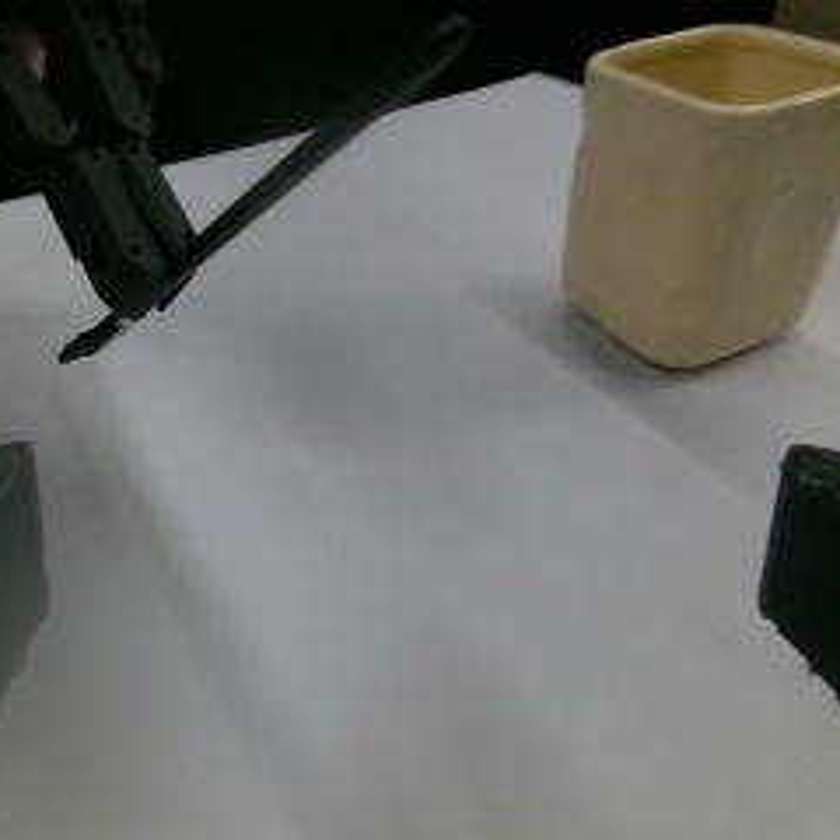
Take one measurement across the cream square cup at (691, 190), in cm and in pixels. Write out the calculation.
Actual size ≈ 9.7 cm
Endpoints: (577, 162), (835, 227)
Size in the image = √((835 - 577)² + (227 - 162)²) = 266 px
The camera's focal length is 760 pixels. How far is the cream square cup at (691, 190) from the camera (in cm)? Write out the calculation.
Distance from the camera = focal length × actual size / size in the image = 760 × 9.7 / 266 = 27.7 cm
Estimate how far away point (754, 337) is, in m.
0.307
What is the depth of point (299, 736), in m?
0.207
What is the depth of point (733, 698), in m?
0.205
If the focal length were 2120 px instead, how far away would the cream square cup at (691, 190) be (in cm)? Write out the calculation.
Distance from the camera = focal length × actual size / size in the image = 2120 × 9.7 / 266 = 77.3 cm
